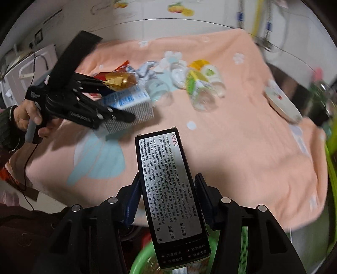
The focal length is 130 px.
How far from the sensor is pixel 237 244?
40 millimetres

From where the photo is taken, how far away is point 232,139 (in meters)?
0.219

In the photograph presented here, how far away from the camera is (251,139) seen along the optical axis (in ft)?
0.707

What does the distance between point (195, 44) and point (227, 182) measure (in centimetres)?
47.8

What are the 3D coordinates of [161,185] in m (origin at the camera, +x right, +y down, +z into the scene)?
(-0.005, 0.034, 0.100)

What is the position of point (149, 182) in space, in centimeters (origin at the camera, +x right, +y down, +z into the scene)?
(-1.5, 3.1, 10.2)

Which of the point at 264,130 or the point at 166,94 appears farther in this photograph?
the point at 166,94

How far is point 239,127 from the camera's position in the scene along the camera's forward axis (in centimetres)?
23.9

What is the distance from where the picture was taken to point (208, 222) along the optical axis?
0.237ft

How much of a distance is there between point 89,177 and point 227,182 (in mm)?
213

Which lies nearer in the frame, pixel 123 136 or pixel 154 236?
pixel 154 236

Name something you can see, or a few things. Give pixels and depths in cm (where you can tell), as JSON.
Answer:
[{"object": "green basket", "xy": [141, 259]}, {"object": "black box", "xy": [170, 189], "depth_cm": 9.8}]

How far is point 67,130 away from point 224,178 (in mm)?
339

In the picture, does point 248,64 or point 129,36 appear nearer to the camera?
point 248,64

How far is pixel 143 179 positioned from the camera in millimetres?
103

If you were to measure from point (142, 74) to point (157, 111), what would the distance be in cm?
18.0

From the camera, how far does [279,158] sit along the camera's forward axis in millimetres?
187

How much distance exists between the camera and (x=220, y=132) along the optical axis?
23.2 cm
